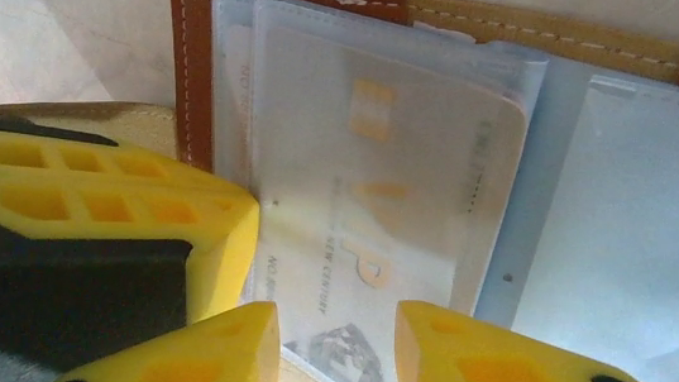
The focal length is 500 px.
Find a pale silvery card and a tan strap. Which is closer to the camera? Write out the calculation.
Pale silvery card: at (397, 177), depth ≈ 9.7 cm
Tan strap: at (95, 117), depth ≈ 13.5 cm
Compare the depths: 9.7 < 13.5
Closer: pale silvery card
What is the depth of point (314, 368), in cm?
13.0
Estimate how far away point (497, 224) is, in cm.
9.1
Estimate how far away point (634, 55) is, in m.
0.08
